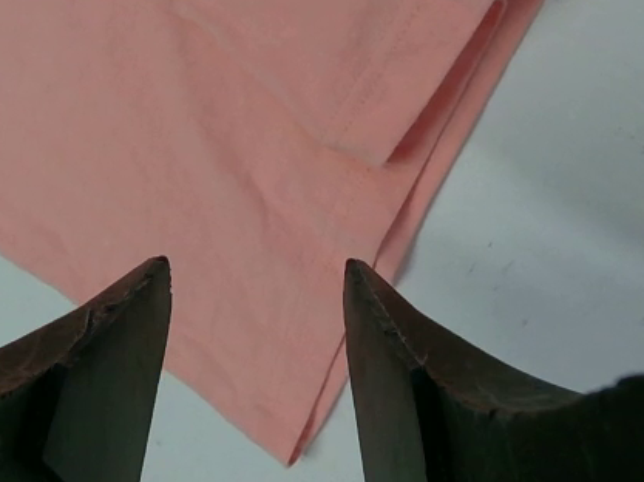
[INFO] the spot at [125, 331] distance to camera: 10.6 cm
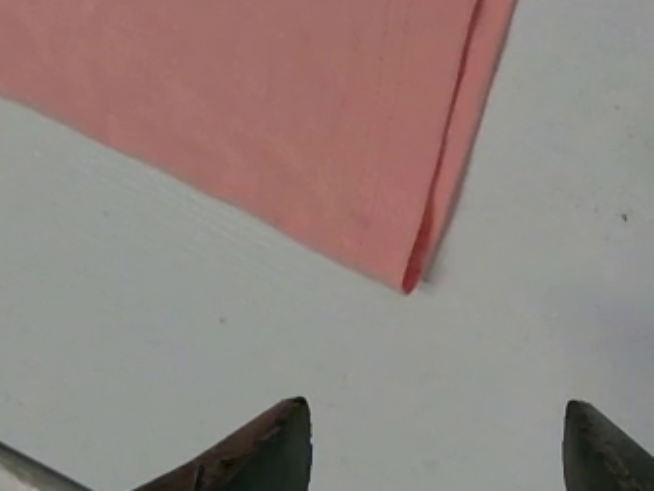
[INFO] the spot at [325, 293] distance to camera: 29.1 cm
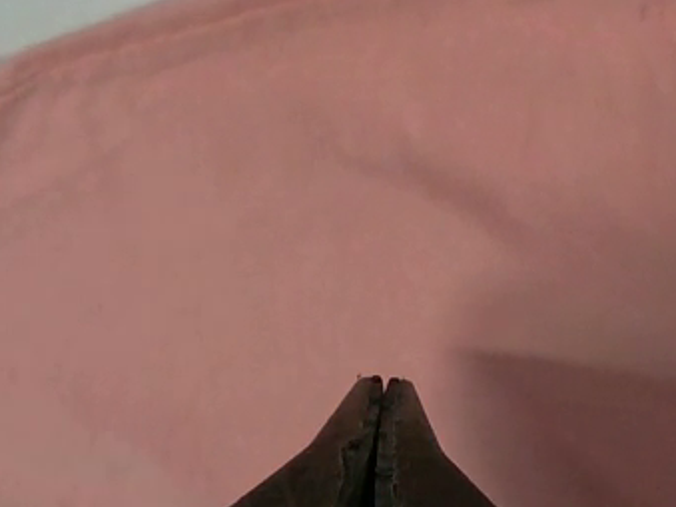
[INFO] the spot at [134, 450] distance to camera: 22.0 cm
